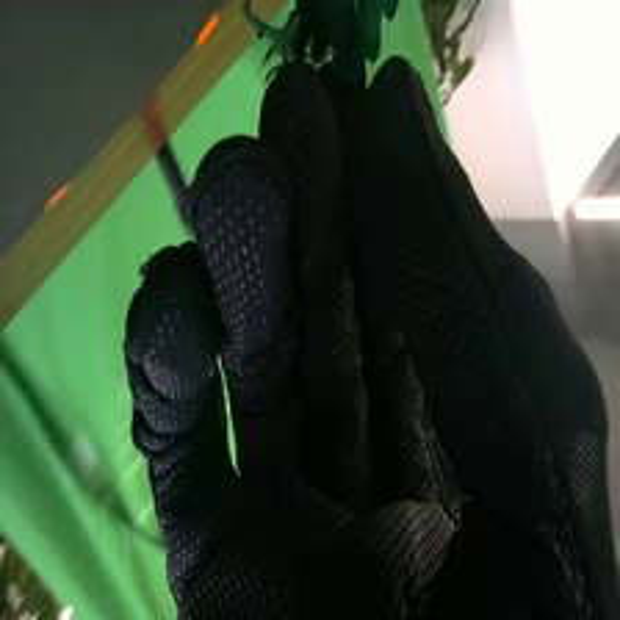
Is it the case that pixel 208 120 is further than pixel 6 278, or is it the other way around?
pixel 208 120

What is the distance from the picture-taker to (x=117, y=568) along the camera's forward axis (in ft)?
4.098

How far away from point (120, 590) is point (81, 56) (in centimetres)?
145.4

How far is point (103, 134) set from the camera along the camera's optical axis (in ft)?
0.847

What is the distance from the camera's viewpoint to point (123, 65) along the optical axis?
0.725ft

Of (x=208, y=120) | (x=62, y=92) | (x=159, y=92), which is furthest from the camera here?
(x=208, y=120)

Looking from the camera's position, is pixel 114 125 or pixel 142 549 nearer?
pixel 114 125

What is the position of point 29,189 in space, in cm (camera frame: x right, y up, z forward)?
(-21.5, 5.0, 23.5)

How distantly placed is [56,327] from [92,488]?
0.369 metres

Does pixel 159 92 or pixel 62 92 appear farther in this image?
pixel 159 92

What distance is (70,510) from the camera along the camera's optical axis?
46.71 inches

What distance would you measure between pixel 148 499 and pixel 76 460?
270 millimetres

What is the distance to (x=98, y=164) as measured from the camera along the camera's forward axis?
284mm

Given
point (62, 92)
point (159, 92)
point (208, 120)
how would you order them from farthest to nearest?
point (208, 120) > point (159, 92) > point (62, 92)

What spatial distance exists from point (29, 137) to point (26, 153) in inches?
0.46

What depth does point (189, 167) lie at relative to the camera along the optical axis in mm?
1137

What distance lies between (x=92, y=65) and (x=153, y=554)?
4.485 ft

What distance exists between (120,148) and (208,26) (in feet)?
0.363

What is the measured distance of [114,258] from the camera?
1130 millimetres

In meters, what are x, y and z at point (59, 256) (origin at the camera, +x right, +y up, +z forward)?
(-0.293, 0.034, 0.358)

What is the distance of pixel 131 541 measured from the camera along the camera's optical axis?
1251 mm

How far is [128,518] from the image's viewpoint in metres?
1.244

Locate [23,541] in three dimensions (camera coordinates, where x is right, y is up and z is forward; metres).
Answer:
(-1.061, -0.482, 1.141)
